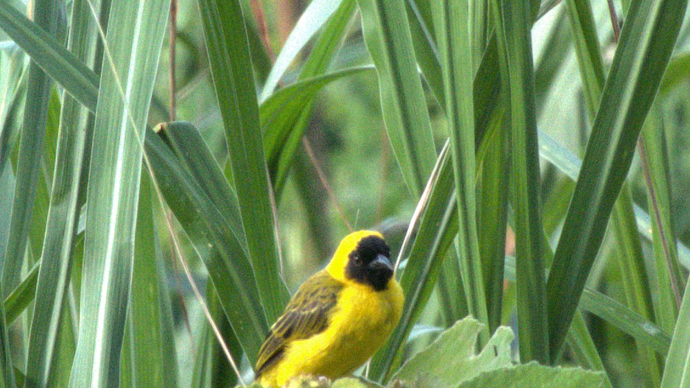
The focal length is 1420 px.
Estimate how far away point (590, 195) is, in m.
0.46
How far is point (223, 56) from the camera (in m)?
0.48
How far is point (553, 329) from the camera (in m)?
0.46
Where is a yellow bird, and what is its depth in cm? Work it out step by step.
Position in the image: (335, 315)
Edge pixels: (269, 387), (390, 249)
Size in the image = sqrt((390 - 269)^2 + (387 - 249)^2) = 184 px
Physical size: about 8.9 cm
Depth = focal length * physical size / size in the image = 1420 * 8.9 / 184 = 68.7 cm
